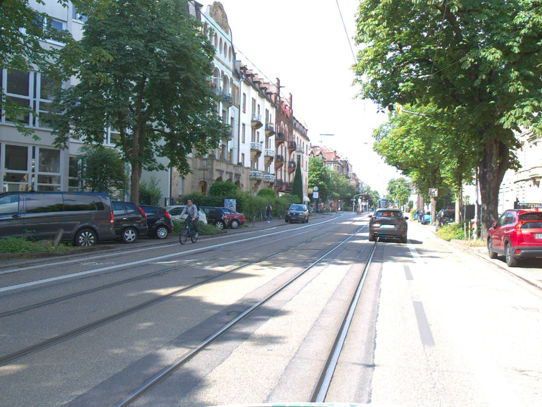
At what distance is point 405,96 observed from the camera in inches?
1109

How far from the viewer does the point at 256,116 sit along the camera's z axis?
246 feet

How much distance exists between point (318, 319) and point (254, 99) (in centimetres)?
6559

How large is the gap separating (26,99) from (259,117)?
43373mm

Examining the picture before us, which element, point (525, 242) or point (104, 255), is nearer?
point (525, 242)

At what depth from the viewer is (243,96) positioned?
223 ft

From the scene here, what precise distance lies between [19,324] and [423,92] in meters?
26.6

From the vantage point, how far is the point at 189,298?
8.74 m

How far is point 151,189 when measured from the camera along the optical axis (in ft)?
148

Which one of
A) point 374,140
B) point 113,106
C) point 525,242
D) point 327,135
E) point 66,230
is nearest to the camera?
point 525,242

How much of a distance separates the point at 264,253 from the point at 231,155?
46131 mm

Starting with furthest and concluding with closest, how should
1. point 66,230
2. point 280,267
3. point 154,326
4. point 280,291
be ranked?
point 66,230 > point 280,267 > point 280,291 > point 154,326

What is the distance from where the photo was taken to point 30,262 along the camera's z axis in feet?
46.3

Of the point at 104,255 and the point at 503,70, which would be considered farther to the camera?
the point at 503,70

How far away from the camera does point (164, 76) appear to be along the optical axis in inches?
919

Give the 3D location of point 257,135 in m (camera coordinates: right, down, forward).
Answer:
(-1.85, -8.82, 75.10)

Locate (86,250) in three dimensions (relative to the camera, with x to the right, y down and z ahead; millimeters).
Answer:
(-5680, 1365, 16989)

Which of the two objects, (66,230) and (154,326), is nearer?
(154,326)

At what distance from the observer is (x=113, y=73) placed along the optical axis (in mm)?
22889

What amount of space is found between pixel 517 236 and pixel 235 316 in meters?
11.0

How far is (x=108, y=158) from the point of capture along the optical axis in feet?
107

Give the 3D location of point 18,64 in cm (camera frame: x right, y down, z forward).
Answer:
(-736, -386, 1613)

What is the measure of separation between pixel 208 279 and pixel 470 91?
16.3 meters
